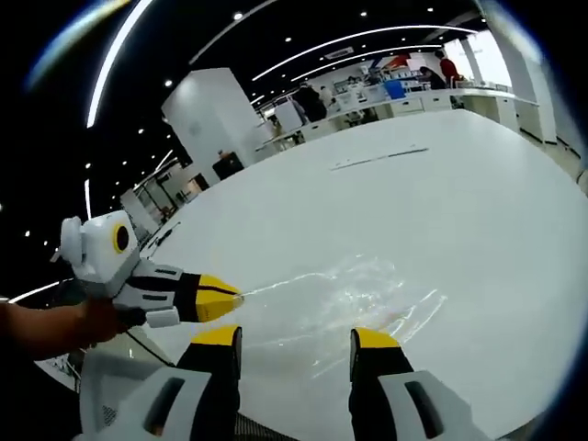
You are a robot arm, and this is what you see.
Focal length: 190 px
| depth reading for the bag at (354, 294) (inches) | 8 |
| pixel (172, 356) vs pixel (188, 158) nearer | pixel (172, 356) |
| range the table at (431, 193) to pixel (197, 125) (inches) | 122 |
| deeper of the table at (431, 193) and pixel (182, 160) | pixel (182, 160) |
| pixel (378, 277) depth estimate (inches) | 8 |
| lens-to-pixel (197, 125) distance (inches) | 90 |
| how much farther pixel (442, 206) is than pixel (339, 366) (inches) | 3 |
| est. distance pixel (188, 158) to the bag at (354, 294) (inches) | 140 |
